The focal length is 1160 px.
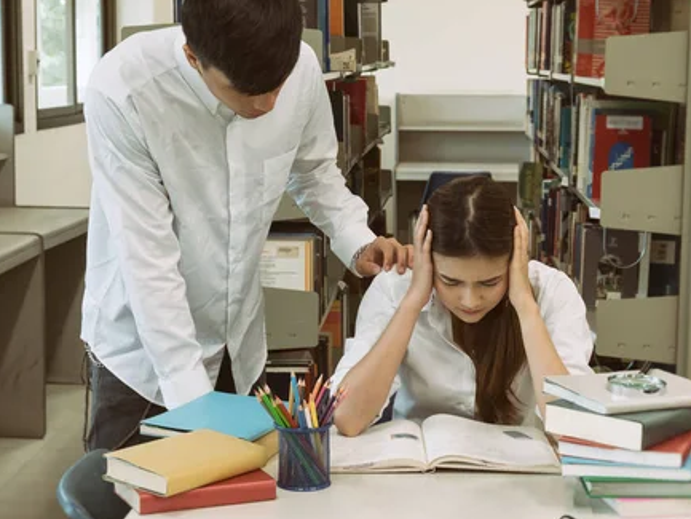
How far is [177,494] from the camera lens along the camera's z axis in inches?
62.1

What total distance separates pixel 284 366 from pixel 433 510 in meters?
1.95

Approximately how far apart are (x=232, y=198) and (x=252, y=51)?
1.58 ft

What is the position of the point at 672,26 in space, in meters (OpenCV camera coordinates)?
(1.10, -0.78, 3.86)

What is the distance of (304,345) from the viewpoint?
11.0ft

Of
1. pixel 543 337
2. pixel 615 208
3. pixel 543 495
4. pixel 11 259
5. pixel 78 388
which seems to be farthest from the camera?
pixel 78 388

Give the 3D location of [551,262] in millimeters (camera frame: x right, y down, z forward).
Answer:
(986, 15, 5547)

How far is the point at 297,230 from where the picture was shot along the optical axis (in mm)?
3689

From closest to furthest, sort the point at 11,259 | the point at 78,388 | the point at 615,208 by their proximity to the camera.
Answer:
the point at 615,208, the point at 11,259, the point at 78,388

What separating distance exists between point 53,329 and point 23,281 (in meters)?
0.82

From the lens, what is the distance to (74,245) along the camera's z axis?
5.02 metres

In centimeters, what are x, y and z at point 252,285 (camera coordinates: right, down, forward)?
(-18, 5, 222)

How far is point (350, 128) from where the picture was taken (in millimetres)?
4745

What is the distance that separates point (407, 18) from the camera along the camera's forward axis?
877 centimetres

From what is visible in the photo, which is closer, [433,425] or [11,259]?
[433,425]

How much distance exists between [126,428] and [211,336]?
228mm

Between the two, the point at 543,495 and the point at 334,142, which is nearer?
the point at 543,495

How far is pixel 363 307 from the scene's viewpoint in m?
2.31

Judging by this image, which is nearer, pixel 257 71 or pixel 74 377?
pixel 257 71

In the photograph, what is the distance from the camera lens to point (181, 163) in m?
2.03

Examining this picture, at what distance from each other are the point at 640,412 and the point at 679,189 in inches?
69.9

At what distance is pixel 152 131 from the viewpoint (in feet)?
6.50

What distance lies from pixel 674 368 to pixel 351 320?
2.31 metres
